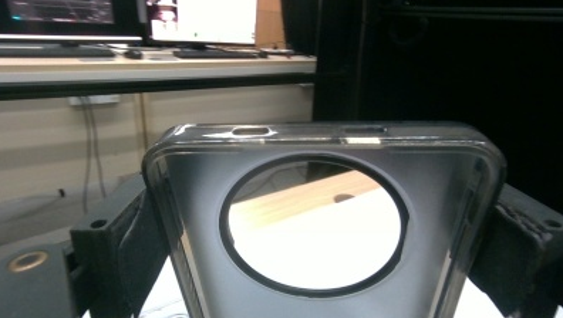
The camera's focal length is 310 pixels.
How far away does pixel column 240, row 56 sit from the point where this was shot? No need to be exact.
1.66 m
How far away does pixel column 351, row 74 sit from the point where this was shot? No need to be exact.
1.48 m
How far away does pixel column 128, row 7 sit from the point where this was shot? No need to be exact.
1.44 m
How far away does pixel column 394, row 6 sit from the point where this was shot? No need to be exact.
1.36 m
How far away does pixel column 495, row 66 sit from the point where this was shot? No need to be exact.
1.16 m
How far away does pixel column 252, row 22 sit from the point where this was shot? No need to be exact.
1.82 m
